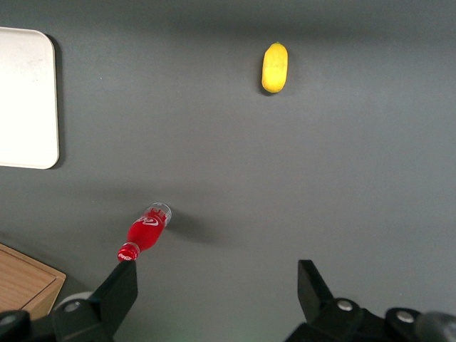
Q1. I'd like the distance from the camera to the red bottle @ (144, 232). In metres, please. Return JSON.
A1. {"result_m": 0.470}

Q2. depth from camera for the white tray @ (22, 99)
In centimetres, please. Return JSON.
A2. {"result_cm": 54.9}

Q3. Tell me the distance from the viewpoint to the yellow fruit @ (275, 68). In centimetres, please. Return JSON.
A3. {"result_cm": 49.2}

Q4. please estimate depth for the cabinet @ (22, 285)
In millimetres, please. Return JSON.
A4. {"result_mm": 548}

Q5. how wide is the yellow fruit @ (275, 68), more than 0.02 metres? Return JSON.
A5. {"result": true}

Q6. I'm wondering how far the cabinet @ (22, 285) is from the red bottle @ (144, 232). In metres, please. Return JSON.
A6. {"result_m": 0.310}

